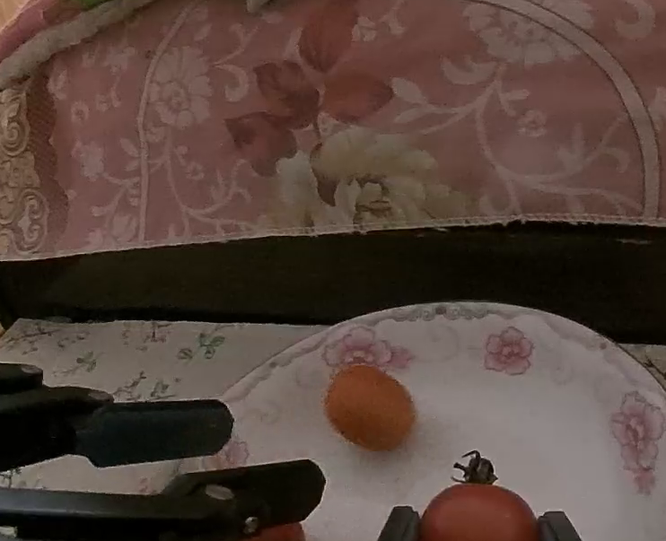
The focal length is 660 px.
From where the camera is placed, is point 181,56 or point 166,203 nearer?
point 181,56

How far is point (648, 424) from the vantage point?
0.179 m

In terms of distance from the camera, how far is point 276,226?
0.297m

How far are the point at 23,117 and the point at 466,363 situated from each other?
0.993ft

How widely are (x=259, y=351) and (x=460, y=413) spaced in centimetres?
12.0

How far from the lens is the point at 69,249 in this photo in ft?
1.226

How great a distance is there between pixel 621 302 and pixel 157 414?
0.554 feet

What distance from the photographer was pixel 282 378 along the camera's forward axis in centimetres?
25.7

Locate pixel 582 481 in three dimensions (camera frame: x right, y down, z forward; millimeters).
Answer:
(77, 65, 191)

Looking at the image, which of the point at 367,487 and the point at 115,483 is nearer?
the point at 367,487

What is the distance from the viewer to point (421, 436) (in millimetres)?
234

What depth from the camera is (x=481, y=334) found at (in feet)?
0.791

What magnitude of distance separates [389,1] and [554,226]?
106 millimetres

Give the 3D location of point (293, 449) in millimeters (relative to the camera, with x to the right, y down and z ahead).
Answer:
(-16, 66, 246)

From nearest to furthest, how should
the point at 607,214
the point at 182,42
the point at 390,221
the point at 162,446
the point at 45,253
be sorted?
1. the point at 162,446
2. the point at 607,214
3. the point at 390,221
4. the point at 182,42
5. the point at 45,253

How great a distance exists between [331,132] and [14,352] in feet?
0.915

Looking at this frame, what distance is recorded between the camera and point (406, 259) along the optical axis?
10.79 inches

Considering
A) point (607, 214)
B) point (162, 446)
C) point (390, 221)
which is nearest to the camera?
point (162, 446)

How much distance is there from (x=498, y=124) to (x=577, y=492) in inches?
5.10

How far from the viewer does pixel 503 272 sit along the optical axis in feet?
0.834

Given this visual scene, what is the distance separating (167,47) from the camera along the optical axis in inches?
11.93

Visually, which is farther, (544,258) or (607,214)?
(544,258)

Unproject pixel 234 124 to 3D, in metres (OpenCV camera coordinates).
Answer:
(-0.045, -0.065, 0.291)
